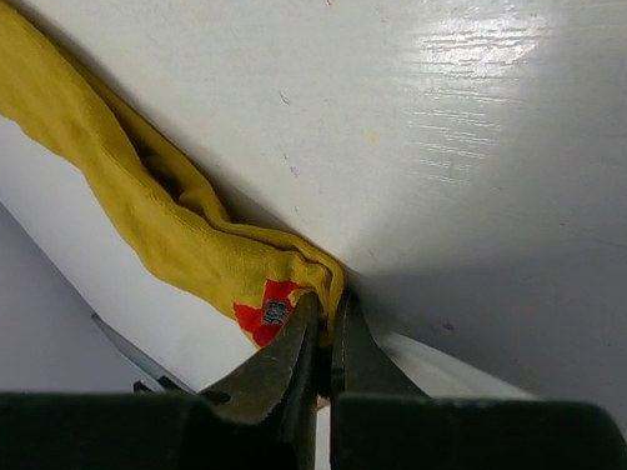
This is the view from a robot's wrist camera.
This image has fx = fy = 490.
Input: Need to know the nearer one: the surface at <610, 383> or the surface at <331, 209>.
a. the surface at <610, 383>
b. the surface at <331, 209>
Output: a
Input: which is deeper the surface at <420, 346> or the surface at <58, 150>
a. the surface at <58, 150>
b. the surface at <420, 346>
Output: a
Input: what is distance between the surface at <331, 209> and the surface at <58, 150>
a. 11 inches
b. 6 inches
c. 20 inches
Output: b
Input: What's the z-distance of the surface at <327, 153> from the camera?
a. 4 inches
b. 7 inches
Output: a
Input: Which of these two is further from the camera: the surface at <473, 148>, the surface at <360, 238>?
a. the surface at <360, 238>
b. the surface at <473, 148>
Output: a
